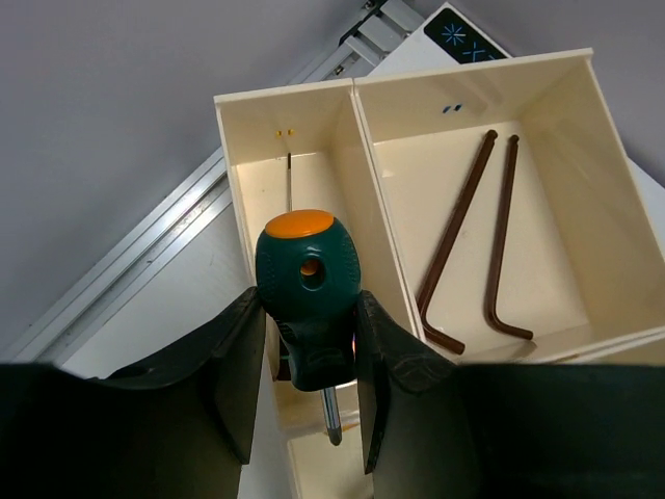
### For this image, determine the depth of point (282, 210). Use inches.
10.7 inches.

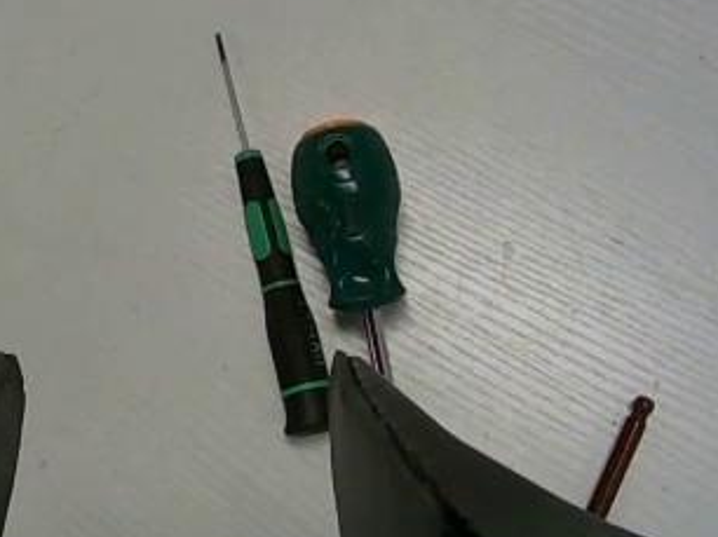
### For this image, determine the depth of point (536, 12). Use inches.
12.9 inches.

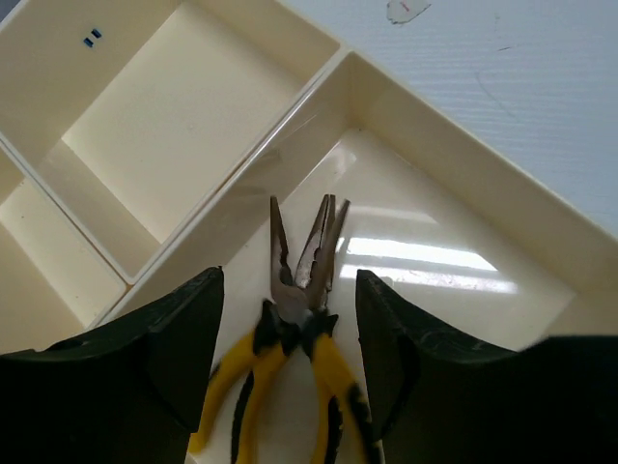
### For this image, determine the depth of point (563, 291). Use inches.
7.9 inches.

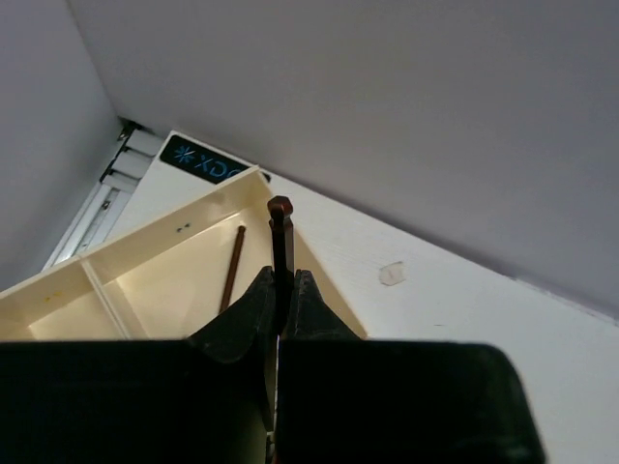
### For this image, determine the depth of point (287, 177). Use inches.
16.0 inches.

